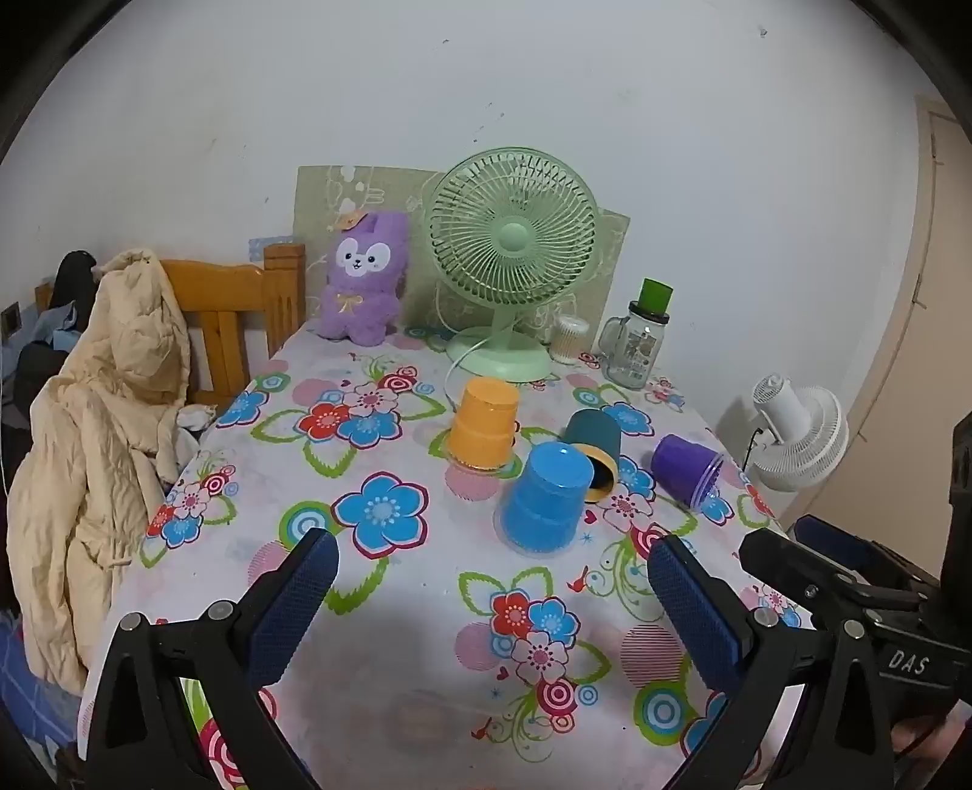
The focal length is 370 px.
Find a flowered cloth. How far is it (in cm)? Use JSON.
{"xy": [454, 659], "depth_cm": 21.6}
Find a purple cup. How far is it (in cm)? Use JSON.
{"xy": [686, 467], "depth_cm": 37.0}
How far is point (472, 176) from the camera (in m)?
0.368
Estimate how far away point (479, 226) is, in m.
0.394
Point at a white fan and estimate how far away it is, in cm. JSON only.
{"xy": [808, 423], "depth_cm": 63.4}
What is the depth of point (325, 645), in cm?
20.1
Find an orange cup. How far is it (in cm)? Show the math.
Position in the image: (484, 426)
Endpoints: (473, 468), (500, 380)
Size in pixels = sqrt((500 - 473)^2 + (468 - 380)^2) = 92 px
Real size: about 9.0 cm
Distance = focal length * real size / size in pixels = 370 * 9.0 / 92 = 36.2 cm
